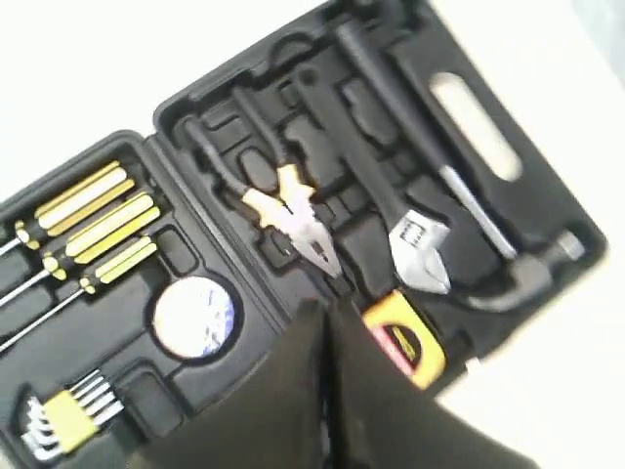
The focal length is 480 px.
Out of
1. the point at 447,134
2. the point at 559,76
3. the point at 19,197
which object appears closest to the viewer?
the point at 19,197

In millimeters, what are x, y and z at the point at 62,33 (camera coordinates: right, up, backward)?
(-182, 132, -355)

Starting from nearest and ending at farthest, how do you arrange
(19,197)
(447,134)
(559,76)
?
(19,197), (447,134), (559,76)

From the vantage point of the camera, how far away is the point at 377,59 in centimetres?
34.6

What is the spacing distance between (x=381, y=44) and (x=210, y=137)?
14.2 centimetres

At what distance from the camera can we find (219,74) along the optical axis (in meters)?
0.344

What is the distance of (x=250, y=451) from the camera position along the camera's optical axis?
0.055 m

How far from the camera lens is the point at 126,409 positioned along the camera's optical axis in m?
0.321

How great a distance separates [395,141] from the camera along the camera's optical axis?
34.6 cm

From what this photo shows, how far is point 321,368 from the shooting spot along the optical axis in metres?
0.094

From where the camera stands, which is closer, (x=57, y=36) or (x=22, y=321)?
(x=22, y=321)

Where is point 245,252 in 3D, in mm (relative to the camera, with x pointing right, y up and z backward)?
(-44, -25, -321)

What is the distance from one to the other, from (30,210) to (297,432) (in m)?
0.313

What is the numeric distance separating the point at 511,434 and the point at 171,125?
0.330m

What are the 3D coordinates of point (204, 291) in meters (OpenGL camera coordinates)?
(-0.070, -0.051, -0.317)

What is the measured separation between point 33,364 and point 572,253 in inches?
14.62

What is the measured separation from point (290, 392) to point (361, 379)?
0.49 inches

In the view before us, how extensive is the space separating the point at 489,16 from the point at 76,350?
0.393 m

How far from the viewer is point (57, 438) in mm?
304

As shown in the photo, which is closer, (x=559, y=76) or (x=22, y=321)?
(x=22, y=321)

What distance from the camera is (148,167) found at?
1.064ft

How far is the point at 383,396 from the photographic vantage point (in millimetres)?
74
